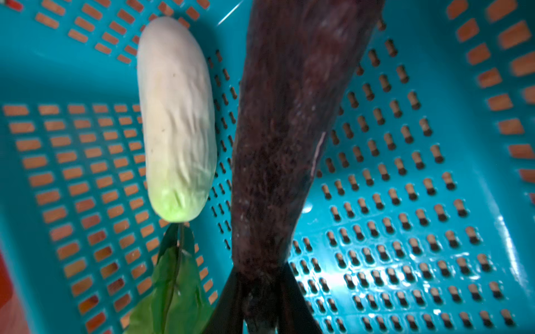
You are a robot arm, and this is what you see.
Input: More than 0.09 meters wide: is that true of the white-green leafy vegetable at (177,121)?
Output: Nope.
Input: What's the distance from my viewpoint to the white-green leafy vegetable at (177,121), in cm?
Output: 12.0 centimeters.
